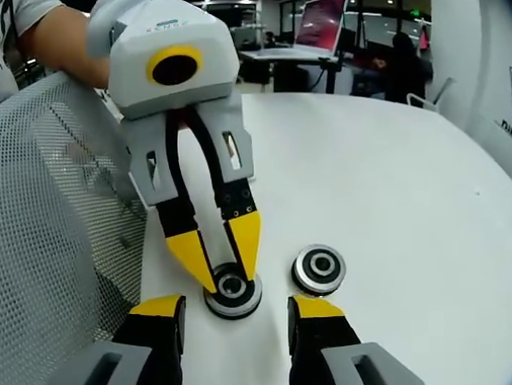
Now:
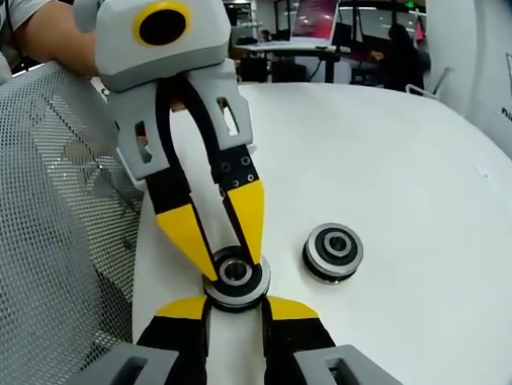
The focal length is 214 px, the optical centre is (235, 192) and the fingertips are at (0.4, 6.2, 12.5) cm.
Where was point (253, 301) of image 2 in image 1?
[246, 311]
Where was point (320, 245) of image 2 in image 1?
[306, 265]
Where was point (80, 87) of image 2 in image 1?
[86, 98]
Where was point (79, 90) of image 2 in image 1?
[85, 101]
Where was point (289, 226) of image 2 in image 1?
[281, 244]
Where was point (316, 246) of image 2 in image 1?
[303, 266]
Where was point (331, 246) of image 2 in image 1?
[316, 266]
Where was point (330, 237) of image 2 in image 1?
[316, 258]
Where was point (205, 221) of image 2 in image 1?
[207, 240]
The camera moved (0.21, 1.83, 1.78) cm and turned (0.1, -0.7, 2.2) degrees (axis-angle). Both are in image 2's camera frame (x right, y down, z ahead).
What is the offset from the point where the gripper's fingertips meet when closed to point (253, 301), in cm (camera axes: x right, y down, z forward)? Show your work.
Same point in image 1: (246, 311)
Lens distortion: too large to triangulate
Estimated depth ≈ 11.1 cm
Right of the camera ≈ 1.0 cm
Down from the camera ≈ 6.3 cm
Offset = (right, down, depth) − fingertips = (1.0, 6.3, 11.1) − (0.4, 6.2, 12.5) = (0.6, 0.1, -1.4) cm
Is that point where the fingertips would close? yes
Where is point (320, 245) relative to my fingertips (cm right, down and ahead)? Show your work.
Same point in image 1: (306, 265)
Lens distortion: too large to triangulate
Estimated depth ≈ 13.3 cm
Right of the camera ≈ 5.7 cm
Down from the camera ≈ 3.6 cm
Offset = (right, down, depth) − fingertips = (5.7, 3.6, 13.3) − (0.4, 6.2, 12.5) = (5.3, -2.6, 0.8) cm
Is that point where the fingertips would close? no
